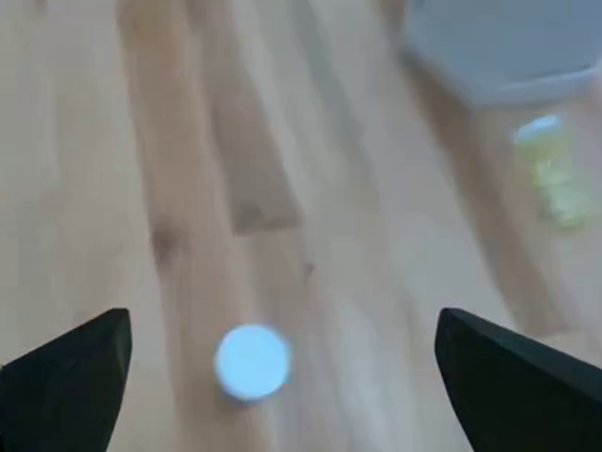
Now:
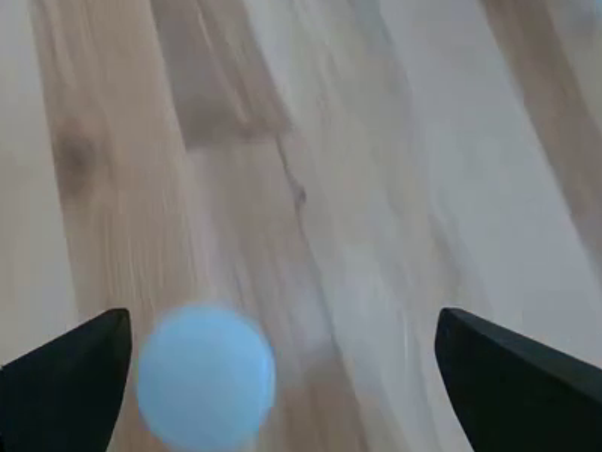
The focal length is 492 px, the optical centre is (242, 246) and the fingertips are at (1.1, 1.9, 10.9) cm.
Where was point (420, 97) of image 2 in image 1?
[389, 201]
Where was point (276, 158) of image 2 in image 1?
[293, 242]
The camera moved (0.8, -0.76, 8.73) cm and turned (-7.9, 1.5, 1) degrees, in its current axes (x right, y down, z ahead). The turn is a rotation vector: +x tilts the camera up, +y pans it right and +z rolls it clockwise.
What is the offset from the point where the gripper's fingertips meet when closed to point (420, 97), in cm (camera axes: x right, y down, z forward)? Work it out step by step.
In image 1: (389, 201)
Lens distortion: small
Without the rotation = (389, 201) rotated by (7.9, -1.5, -1) degrees = (377, 129)
Disparity in x = 377 − 420 = -43 px
Pixels from centre = 377 − 242 = 135 px
Depth = (focal length × move right − pixels from centre × move ahead) / disparity = (492 × 0.8 − 135 × 8.73) / (-43) = (393.6 − 1178.55) / (-43) = -784.95 / (-43) = 18.3 cm
Right of the camera = (x − centre x) × depth / focal length = (420 − 242) × 18.3 / 492 = 6.6 cm
Down from the camera = (y − centre y) × depth / focal length = (97 − 246) × 18.3 / 492 = -5.5 cm
Offset = (right, down, depth) − fingertips = (6.6, -5.5, 18.3) − (1.1, 1.9, 10.9) = (5.5, -7.4, 7.4) cm
Between the fingers? no
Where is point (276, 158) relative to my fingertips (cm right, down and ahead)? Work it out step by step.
In image 1: (293, 242)
Lens distortion: small
Without the rotation = (293, 242) rotated by (7.9, -1.5, -1) degrees = (280, 173)
Disparity in y = 173 − 158 = 15 px
Pixels from centre = 173 − 246 = -73 px
Depth = (focal length × move down − pixels from centre × move ahead) / disparity = (492 × (-0.76) − (-73) × 8.73) / 15 = (-373.92 − (-637.29)) / 15 = 263.37 / 15 = 17.6 cm
Right of the camera = (x − centre x) × depth / focal length = (276 − 242) × 17.6 / 492 = 1.2 cm
Down from the camera = (y − centre y) × depth / focal length = (158 − 246) × 17.6 / 492 = -3.1 cm
Offset = (right, down, depth) − fingertips = (1.2, -3.1, 17.6) − (1.1, 1.9, 10.9) = (0.1, -5.0, 6.7) cm
Between the fingers? no
